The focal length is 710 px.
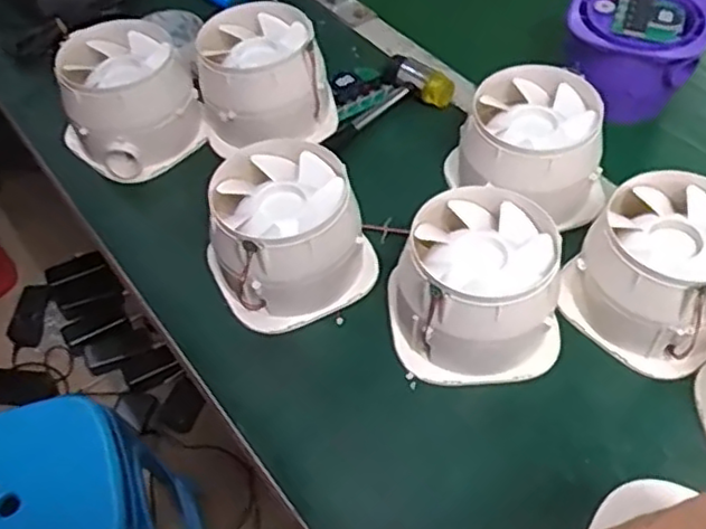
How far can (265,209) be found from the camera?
1.933ft

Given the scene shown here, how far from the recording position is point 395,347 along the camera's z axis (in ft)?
1.91

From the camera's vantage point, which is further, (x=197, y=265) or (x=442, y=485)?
(x=197, y=265)

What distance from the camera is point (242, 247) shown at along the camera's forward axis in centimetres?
55.0

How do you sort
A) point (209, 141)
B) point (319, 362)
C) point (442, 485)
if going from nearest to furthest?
point (442, 485)
point (319, 362)
point (209, 141)

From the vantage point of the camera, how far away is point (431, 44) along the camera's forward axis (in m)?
1.23

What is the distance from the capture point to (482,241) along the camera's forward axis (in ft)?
1.83

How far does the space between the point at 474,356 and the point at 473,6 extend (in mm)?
830

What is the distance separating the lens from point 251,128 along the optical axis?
702 mm

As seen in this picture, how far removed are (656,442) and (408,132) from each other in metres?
0.38

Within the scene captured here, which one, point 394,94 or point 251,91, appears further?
point 394,94

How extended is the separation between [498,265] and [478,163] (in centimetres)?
12.9

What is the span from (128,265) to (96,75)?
190 mm

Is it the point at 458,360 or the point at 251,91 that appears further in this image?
the point at 251,91

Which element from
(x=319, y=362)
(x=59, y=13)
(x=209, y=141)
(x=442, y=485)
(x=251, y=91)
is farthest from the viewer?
(x=59, y=13)

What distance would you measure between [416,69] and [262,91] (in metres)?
0.18

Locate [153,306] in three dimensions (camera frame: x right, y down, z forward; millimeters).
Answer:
(-176, 38, 633)

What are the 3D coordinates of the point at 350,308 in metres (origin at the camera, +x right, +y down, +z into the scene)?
(-0.002, 0.038, 0.615)

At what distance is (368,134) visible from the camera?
735 millimetres

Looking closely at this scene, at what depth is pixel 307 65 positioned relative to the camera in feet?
2.19

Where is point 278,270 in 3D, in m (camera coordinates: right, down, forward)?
(-0.059, 0.005, 0.566)

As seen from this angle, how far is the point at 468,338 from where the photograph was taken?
529mm

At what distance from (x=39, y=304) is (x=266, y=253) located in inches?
43.95
